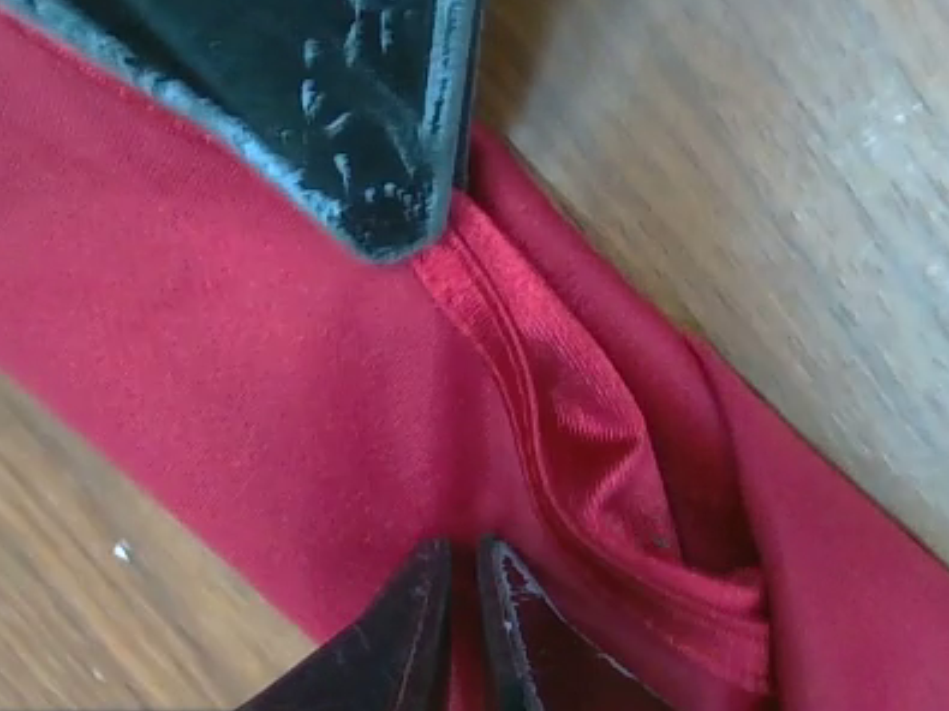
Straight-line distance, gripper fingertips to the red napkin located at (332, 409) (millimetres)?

Approx. 31 mm

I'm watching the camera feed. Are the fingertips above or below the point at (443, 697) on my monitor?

Above

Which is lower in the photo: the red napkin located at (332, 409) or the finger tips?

The finger tips

